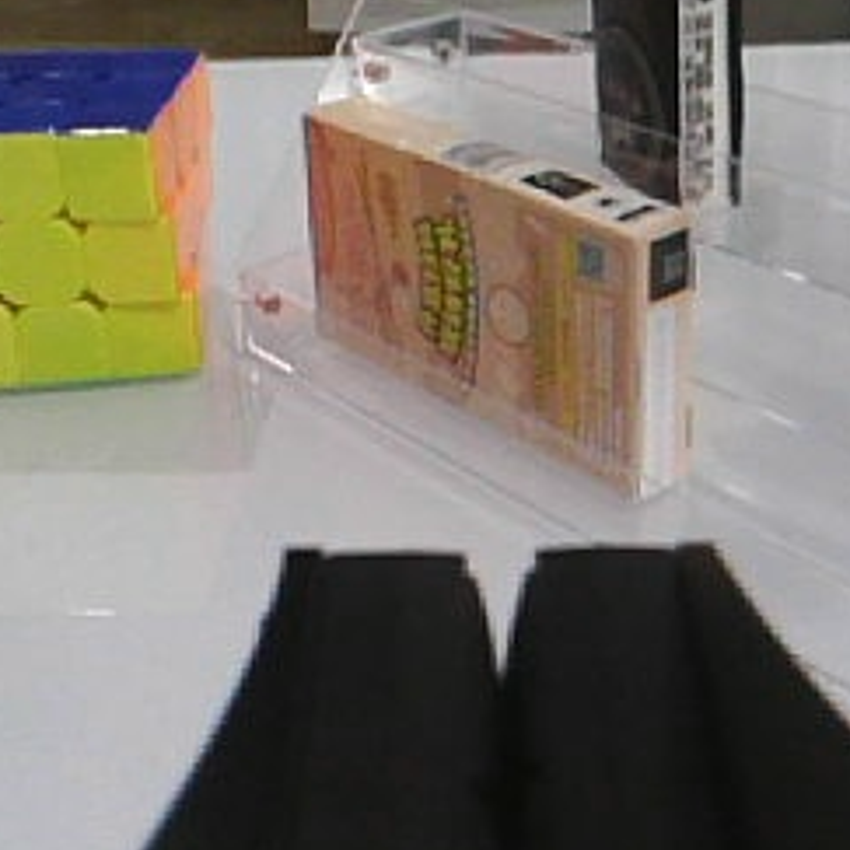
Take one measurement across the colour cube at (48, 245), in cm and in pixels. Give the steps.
Actual size ≈ 11.7 cm
Endpoints: (40, 54), (55, 383)
Size in pixels = sqrt((55 - 40)^2 + (383 - 54)^2) = 329 px
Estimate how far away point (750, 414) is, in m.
0.542
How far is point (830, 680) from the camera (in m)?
0.422
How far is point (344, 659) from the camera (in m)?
0.100
